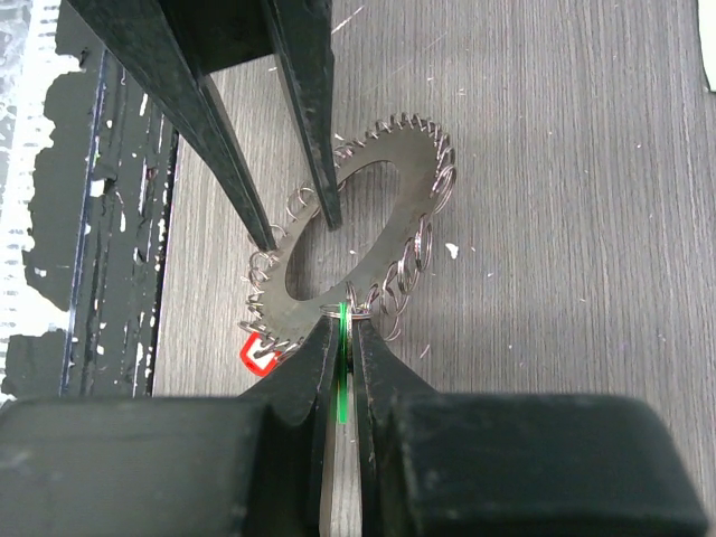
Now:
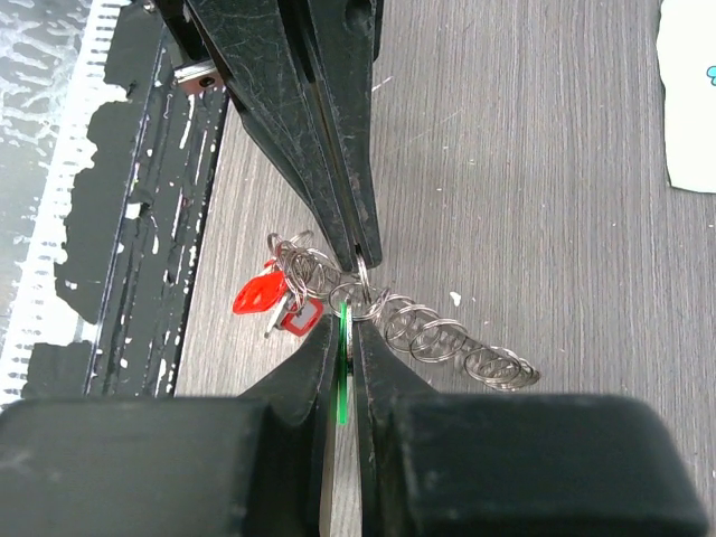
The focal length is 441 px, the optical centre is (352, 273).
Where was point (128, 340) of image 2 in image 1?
[102, 325]
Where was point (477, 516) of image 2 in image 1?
on the gripper
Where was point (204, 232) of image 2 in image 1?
[171, 203]
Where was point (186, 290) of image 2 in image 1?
[157, 267]
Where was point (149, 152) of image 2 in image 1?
[109, 124]
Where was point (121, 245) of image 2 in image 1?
[88, 226]
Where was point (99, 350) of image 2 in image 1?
[74, 338]
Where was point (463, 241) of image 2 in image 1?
[457, 183]
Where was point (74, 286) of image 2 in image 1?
[44, 273]
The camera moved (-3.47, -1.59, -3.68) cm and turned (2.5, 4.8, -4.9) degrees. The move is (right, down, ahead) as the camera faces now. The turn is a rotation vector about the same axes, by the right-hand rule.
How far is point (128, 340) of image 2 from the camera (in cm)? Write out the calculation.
In image 1: (102, 325)
Lens distortion: small
Without the rotation = (102, 325) rotated by (-2.5, -4.8, 4.9) degrees = (44, 323)
Shift in x = 44 - 128 = -84 px
Pixels from centre = 44 - 352 = -308 px
Depth = (focal length * move right - pixels from centre * move ahead) / shift = (441 * (-3.47) - (-308) * (-3.68)) / (-84) = (-1530.27 - 1133.44) / (-84) = -2663.71 / (-84) = 31.7 cm
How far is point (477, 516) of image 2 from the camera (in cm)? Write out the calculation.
In image 1: it moves with the camera, so can't triangulate
Depth ≈ 2.9 cm
